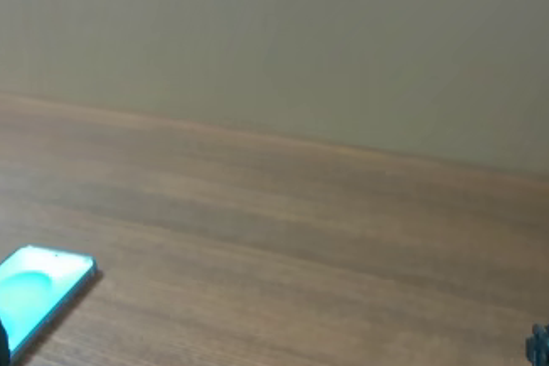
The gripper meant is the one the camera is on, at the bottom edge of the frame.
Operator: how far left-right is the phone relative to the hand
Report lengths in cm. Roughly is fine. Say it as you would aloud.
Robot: left seventeen centimetres
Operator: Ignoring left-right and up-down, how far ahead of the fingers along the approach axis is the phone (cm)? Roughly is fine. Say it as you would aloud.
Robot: twenty-three centimetres
